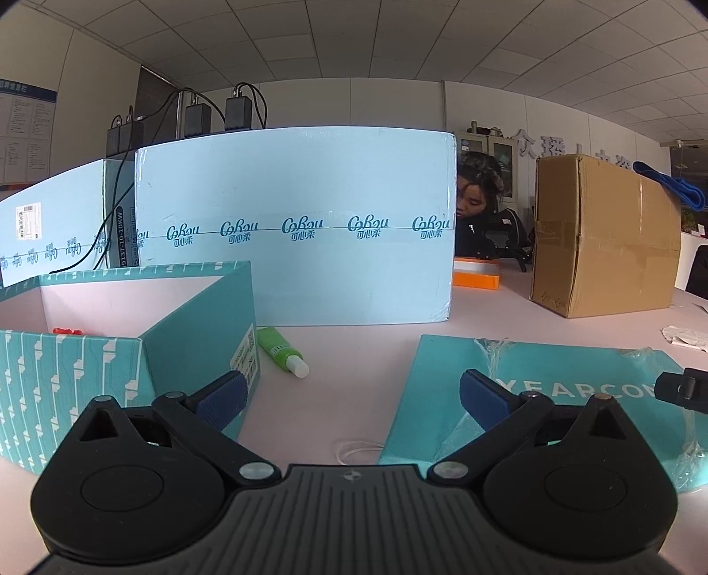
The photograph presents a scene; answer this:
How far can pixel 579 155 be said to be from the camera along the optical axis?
381 mm

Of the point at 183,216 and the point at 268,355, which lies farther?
the point at 183,216

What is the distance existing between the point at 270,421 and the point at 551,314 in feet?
1.52

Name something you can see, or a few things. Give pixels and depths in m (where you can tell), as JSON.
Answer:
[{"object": "green tube", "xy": [283, 351], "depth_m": 0.320}, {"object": "table", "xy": [354, 349], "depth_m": 0.368}, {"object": "pale blue carton", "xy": [292, 220], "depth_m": 0.398}, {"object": "open teal box", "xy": [133, 335]}, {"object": "brown carton", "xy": [606, 234], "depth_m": 0.413}]

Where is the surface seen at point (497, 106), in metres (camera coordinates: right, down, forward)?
(1.770, -2.331, 3.272)

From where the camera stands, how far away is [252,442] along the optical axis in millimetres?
210

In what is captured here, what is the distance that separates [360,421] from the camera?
0.24 m

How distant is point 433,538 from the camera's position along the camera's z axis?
0.04m

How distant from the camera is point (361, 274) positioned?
1.384ft

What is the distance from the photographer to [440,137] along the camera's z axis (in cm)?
38.1

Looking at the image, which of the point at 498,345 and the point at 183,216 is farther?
the point at 183,216

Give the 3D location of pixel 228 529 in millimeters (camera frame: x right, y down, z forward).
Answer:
(-20, 38, 42)

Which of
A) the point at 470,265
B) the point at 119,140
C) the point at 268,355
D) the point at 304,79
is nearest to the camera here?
the point at 268,355

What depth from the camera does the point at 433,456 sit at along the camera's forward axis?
15.5 centimetres

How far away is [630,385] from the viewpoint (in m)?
0.20

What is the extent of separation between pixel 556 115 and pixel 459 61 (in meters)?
1.68

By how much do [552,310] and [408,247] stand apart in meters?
0.29

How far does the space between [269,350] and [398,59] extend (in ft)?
11.62
